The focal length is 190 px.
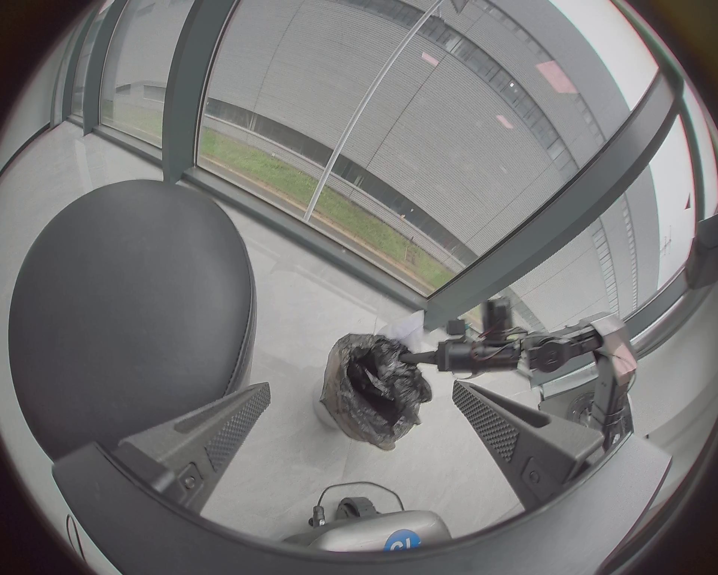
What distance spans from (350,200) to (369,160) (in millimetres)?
164

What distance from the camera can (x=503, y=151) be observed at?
0.437 meters

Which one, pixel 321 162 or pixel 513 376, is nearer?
pixel 321 162

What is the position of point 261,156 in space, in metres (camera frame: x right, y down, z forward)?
(-0.374, -0.505, 0.603)

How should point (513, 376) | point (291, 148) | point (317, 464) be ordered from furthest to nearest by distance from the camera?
point (513, 376) → point (291, 148) → point (317, 464)

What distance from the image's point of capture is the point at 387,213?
2.299 feet

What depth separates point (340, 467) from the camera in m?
0.439

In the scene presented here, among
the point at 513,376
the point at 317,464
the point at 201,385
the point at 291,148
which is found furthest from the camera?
the point at 513,376

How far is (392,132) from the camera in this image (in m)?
0.485

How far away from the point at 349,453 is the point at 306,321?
43.6 centimetres

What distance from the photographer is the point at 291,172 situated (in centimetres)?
63.7

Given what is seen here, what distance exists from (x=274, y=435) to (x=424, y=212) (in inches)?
33.63

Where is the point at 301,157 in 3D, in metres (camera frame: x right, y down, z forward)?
(-0.207, -0.468, 0.593)

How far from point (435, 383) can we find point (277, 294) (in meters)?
0.737

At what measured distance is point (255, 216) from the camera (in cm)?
69.7

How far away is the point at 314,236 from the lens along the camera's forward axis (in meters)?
0.774

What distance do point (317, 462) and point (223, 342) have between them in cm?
53.2

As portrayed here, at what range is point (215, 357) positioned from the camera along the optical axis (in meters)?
0.116

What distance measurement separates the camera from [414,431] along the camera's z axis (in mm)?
607

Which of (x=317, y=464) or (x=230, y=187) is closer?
(x=317, y=464)

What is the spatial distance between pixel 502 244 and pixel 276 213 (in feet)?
3.000

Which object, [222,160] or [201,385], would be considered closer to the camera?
[201,385]

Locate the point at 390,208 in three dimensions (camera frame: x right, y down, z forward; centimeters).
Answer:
(11.6, -29.6, 68.1)
